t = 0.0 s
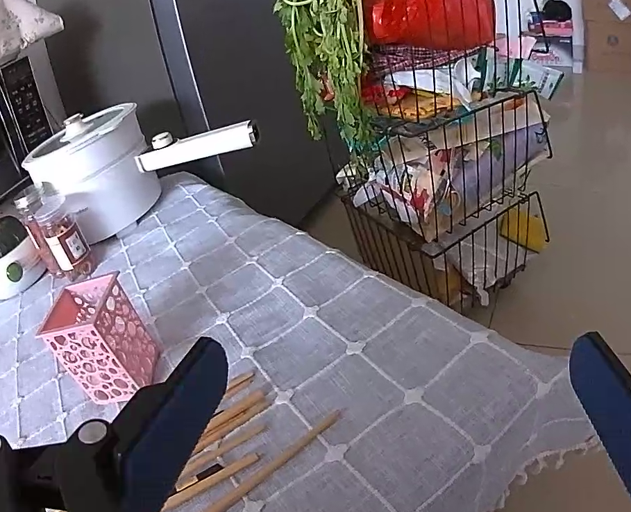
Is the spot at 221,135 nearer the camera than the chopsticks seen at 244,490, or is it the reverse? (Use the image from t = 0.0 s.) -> Closer: the chopsticks seen at 244,490
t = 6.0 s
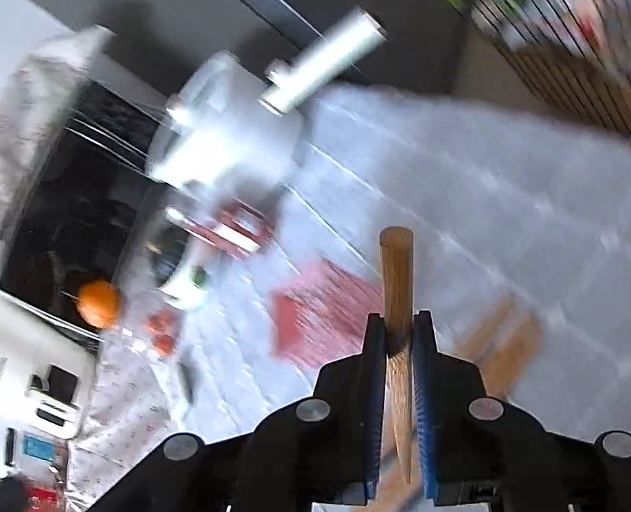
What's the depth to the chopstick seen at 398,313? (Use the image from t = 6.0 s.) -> Roughly 11.1 cm from the viewpoint.
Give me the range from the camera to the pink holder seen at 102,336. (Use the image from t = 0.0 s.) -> About 32.8 cm from the camera.
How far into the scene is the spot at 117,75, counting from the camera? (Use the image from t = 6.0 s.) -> Depth: 99.8 cm.
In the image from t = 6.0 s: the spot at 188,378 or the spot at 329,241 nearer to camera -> Pretty sure it's the spot at 329,241.
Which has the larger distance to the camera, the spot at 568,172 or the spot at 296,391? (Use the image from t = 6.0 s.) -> The spot at 296,391, by depth.
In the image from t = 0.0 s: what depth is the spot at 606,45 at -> Looks like 174.7 cm.
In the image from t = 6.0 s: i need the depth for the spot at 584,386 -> Close to 24.3 cm.
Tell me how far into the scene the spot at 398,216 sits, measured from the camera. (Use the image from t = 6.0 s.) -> 45.6 cm or so.
